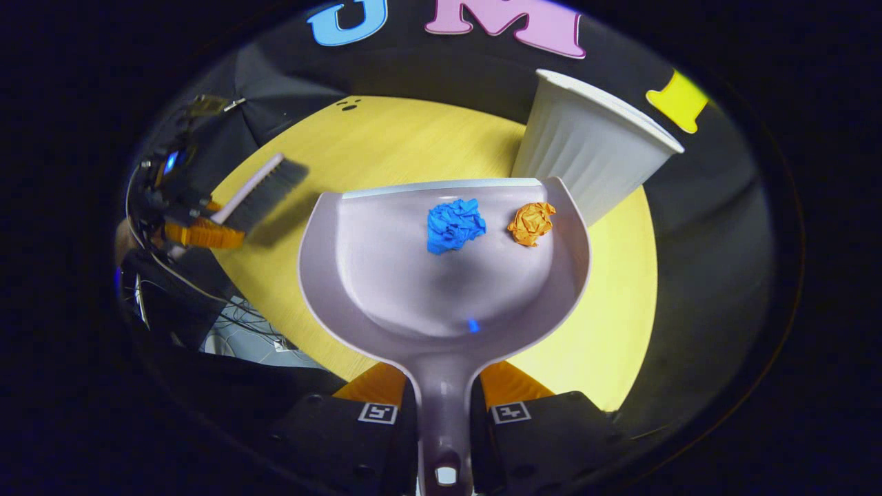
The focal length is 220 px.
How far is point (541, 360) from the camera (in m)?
0.179
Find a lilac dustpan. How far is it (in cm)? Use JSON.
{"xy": [386, 275], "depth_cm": 16.4}
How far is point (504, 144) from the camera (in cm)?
33.8
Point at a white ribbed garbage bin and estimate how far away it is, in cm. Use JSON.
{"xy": [592, 155], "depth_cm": 14.6}
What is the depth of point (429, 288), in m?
0.159
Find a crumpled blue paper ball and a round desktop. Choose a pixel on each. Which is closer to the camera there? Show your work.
Crumpled blue paper ball: pixel (455, 226), depth ~ 16.8 cm
Round desktop: pixel (400, 145), depth ~ 32.6 cm
Compare the depths: 16.8 < 32.6
Closer to the camera: crumpled blue paper ball
